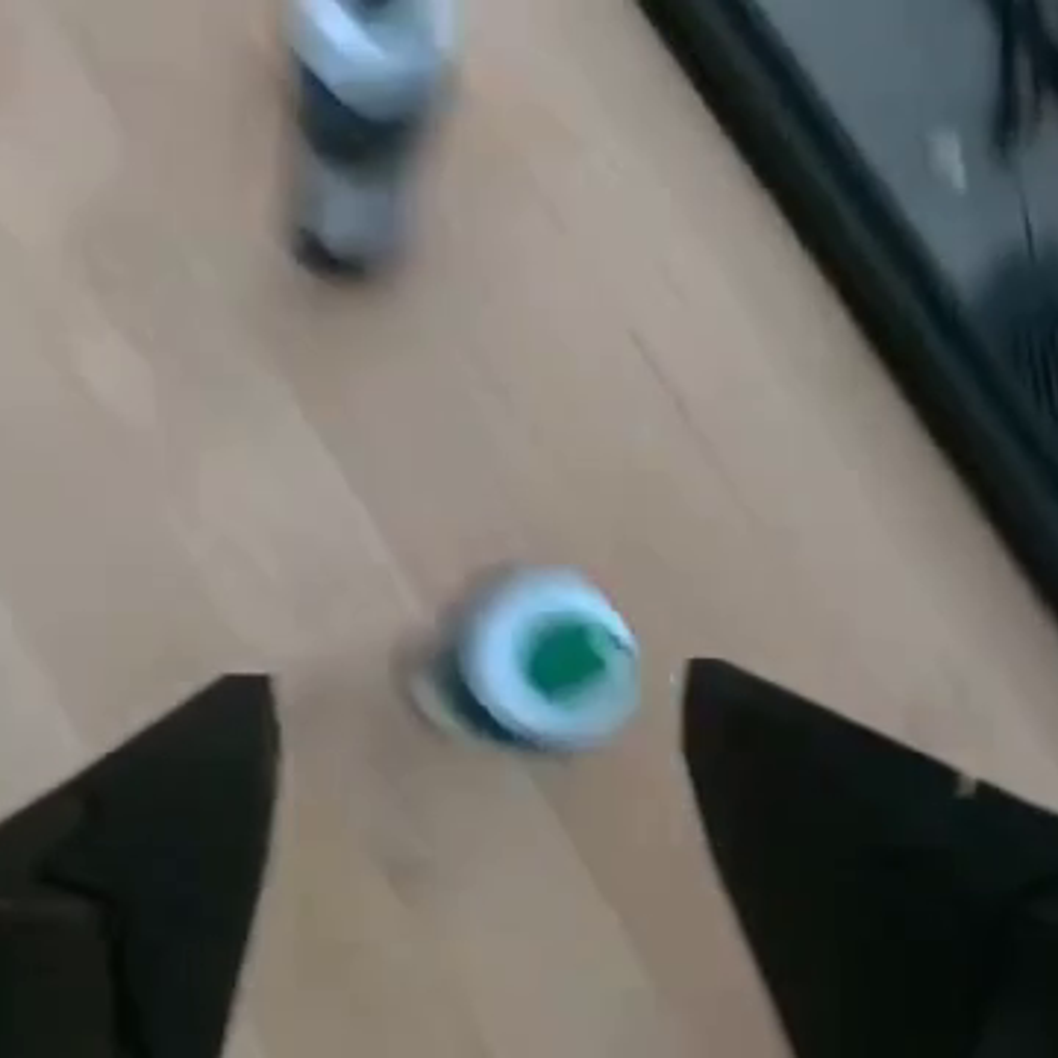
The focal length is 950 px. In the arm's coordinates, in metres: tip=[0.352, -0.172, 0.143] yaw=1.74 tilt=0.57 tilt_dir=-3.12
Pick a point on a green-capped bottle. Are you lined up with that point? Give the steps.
Green-capped bottle: pixel (542, 662)
Going straight down, the gripper lands at: (381, 716)
Gap right in the picture ≈ 0.021 m
Gap up in the picture ≈ 0.008 m
Picture right, in the arm's axes = (cos(yaw), sin(yaw)) = (cos(1.74), sin(1.74)) = (-0.168, 0.986)
Picture up, in the arm's axes = (-sin(yaw), cos(yaw)) = (-0.986, -0.168)
Move = gap right × picture right + gap up × picture up = 0.021 × (-0.168, 0.986) + 0.008 × (-0.986, -0.168) = (-0.011, 0.019) m
Target = tip + move = (0.352, -0.172) + (-0.011, 0.019) = (0.341, -0.153) m
Length of the move = √((-0.011)² + 0.019²) = 0.022 m
Lined up (within 0.02 m)? 0.022 ≥ 0.02, so no
